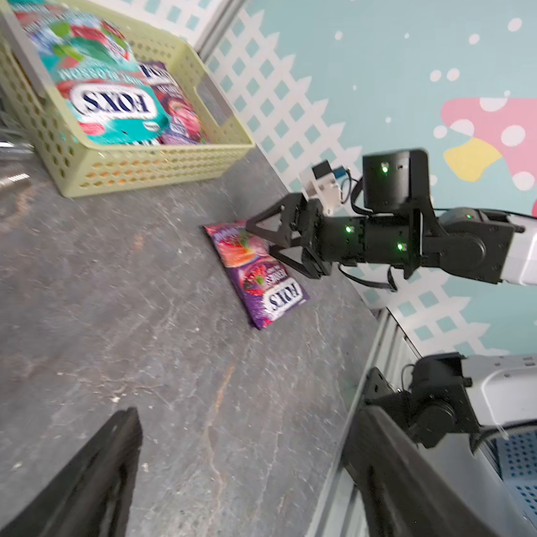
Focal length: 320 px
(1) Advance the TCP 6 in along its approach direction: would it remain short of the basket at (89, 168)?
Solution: Yes.
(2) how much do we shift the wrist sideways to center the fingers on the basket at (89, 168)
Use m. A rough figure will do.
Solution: My estimate is 0.14 m left.
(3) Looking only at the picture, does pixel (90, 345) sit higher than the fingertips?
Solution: Yes.
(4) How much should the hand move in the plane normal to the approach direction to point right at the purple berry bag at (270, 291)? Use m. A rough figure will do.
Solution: Move 0.04 m right and 0.16 m down.
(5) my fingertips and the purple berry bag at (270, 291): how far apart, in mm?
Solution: Something like 345 mm.
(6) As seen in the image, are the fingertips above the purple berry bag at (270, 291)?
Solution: No.
